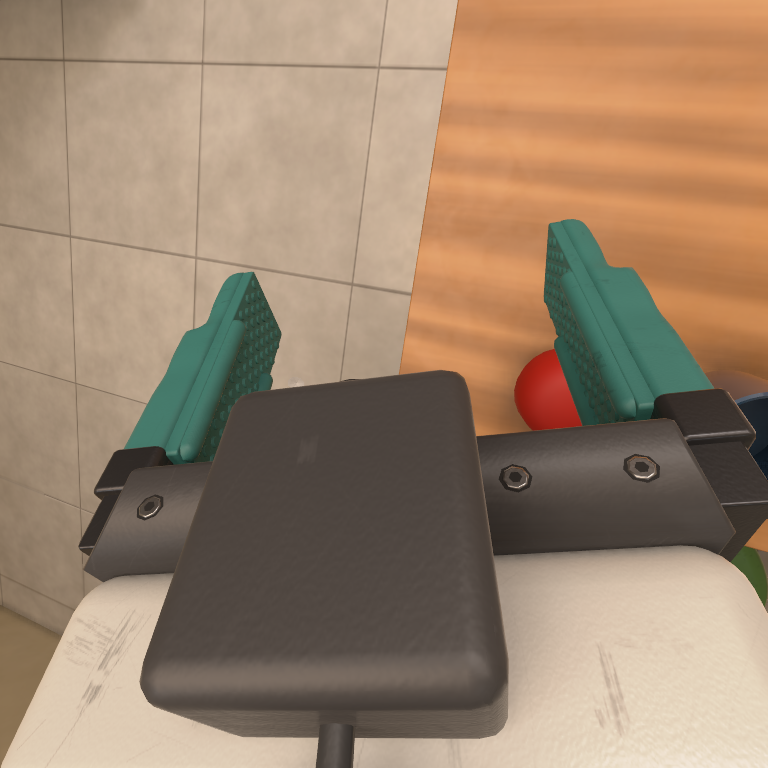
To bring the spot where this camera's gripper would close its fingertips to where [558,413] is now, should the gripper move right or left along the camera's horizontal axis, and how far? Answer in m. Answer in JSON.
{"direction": "right", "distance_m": 0.137}

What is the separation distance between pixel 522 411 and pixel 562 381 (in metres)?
0.045

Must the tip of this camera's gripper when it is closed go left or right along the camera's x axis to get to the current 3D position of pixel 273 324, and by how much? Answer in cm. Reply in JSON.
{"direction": "left", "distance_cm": 4.5}

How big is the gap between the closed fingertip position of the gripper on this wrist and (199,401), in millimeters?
77

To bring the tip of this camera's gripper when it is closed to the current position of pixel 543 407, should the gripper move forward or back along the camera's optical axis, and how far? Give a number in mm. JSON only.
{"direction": "forward", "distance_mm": 220}

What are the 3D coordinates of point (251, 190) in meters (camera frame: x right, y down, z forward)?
(-0.431, -0.630, 1.472)

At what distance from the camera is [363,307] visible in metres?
1.429

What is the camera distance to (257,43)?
1.366 m

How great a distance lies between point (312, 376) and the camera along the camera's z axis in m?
1.540

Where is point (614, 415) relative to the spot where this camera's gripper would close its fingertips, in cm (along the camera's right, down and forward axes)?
(4.4, 4.1, -5.8)

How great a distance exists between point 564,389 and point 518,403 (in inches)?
1.83

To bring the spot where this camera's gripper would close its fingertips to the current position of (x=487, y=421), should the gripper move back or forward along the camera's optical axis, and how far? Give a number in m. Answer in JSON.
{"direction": "forward", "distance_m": 0.303}

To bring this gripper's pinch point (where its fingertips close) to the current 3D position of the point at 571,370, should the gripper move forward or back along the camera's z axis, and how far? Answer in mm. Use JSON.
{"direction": "back", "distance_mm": 30}

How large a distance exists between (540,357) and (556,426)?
2.39 inches

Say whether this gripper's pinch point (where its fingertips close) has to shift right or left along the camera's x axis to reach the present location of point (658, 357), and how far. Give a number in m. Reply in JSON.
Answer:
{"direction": "right", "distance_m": 0.050}

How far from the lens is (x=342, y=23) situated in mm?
1276

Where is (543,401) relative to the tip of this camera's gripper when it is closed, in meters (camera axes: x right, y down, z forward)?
(0.126, 0.049, 0.218)

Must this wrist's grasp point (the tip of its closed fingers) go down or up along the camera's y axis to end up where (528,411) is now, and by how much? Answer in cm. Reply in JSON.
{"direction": "down", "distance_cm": 5.8}

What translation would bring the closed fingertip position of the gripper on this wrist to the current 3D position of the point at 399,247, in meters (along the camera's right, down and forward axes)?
(0.041, -0.374, 1.199)

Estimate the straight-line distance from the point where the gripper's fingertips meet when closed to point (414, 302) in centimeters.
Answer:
30.7
